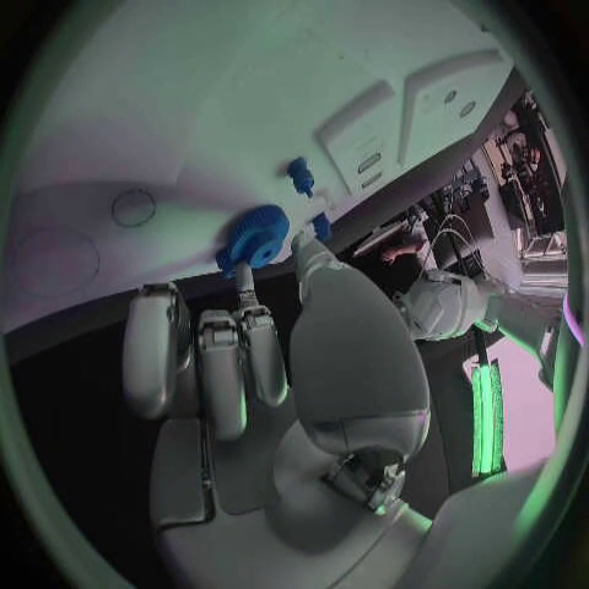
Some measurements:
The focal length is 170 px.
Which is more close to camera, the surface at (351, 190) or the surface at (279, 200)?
Going with the surface at (279, 200).
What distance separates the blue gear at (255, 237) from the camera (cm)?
Around 13.5 cm.
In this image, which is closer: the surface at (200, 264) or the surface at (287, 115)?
The surface at (287, 115) is nearer.
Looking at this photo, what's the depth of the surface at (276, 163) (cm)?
9.2 cm or so.
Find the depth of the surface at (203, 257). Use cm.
14.8 cm, roughly.
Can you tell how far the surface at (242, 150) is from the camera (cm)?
Depth: 7.0 cm.
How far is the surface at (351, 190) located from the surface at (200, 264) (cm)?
It comes to 17.4 cm.
